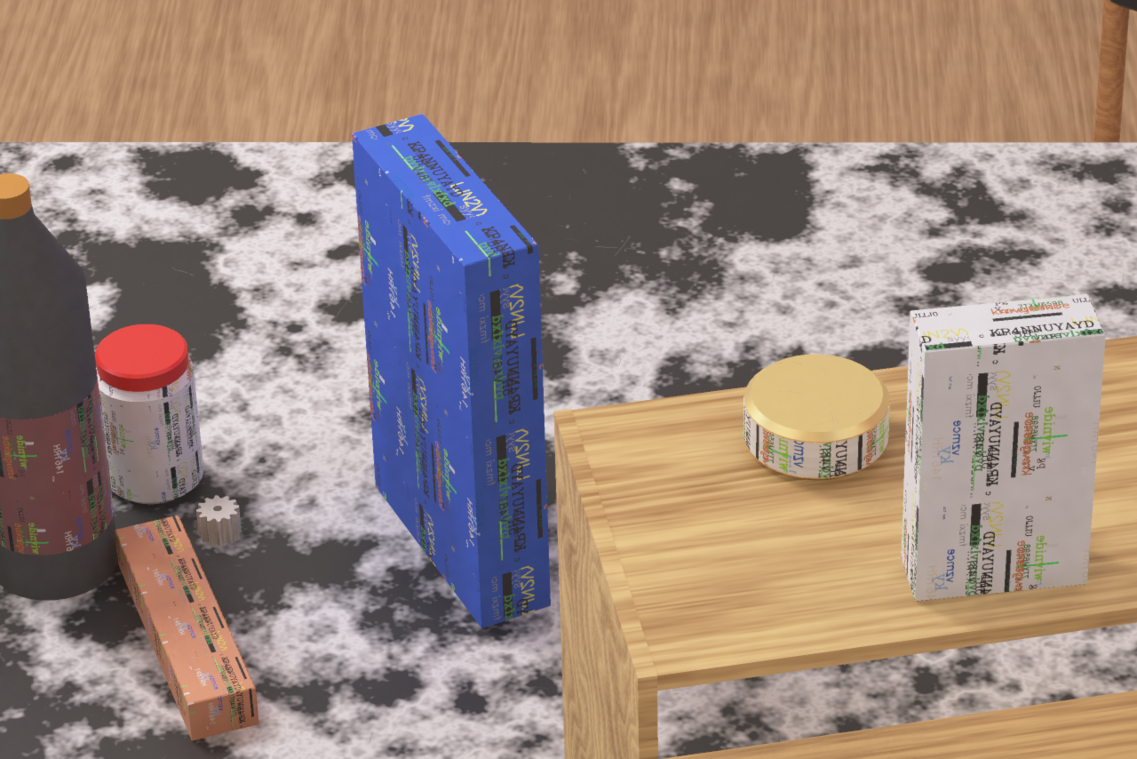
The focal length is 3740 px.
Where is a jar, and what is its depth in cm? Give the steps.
Pixel: (149, 413)
Edge pixels: (139, 324), (161, 502)
Size in pixels = √((161 − 139)² + (502 − 324)²) = 179 px
Physical size ≈ 12.8 cm
Distance = focal length × physical size / size in pixels = 3740 × 12.8 / 179 = 267.4 cm
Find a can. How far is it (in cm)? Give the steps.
Pixel: (816, 417)
Edge pixels: (743, 417), (888, 417)
Size in pixels = 888 − 743 = 145 px
Physical size ≈ 8.4 cm
Distance = focal length × physical size / size in pixels = 3740 × 8.4 / 145 = 216.7 cm
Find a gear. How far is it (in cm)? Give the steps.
Pixel: (218, 521)
Edge pixels: (216, 496), (221, 545)
Size in pixels = √((221 − 216)² + (545 − 496)²) = 49 px
Physical size ≈ 3.5 cm
Distance = focal length × physical size / size in pixels = 3740 × 3.5 / 49 = 267.1 cm
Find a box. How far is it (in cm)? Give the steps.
Pixel: (186, 628)
Edge pixels: (151, 641), (221, 612)
Size in pixels = √((221 − 151)² + (641 − 612)²) = 76 px
Physical size ≈ 5.0 cm
Distance = focal length × physical size / size in pixels = 3740 × 5.0 / 76 = 246.1 cm
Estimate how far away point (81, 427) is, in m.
2.51
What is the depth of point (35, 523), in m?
2.54
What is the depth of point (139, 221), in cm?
295.5
